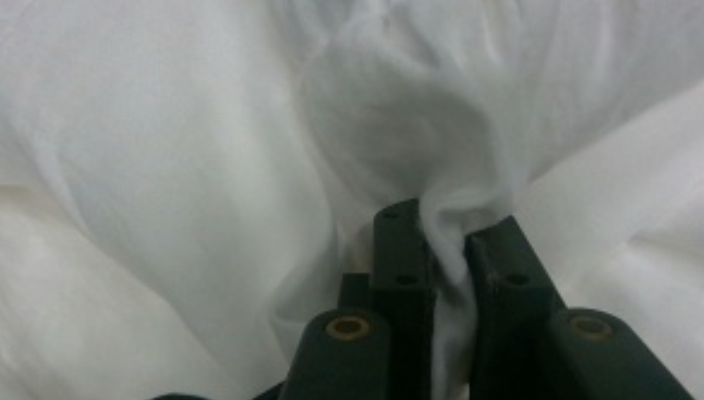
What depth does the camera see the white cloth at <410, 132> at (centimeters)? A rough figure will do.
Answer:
The z-distance from the camera to the white cloth at <410, 132> is 11cm.
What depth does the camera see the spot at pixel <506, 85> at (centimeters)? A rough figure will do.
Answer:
The z-distance from the camera to the spot at pixel <506, 85> is 12cm.
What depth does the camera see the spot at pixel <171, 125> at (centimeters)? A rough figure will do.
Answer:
The z-distance from the camera to the spot at pixel <171, 125> is 14cm.
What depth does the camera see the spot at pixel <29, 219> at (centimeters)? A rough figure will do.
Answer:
The z-distance from the camera to the spot at pixel <29, 219> is 15cm.
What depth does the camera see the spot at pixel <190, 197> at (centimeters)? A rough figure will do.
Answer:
The z-distance from the camera to the spot at pixel <190, 197> is 13cm.
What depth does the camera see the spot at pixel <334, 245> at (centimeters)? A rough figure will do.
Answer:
The z-distance from the camera to the spot at pixel <334, 245> is 12cm.
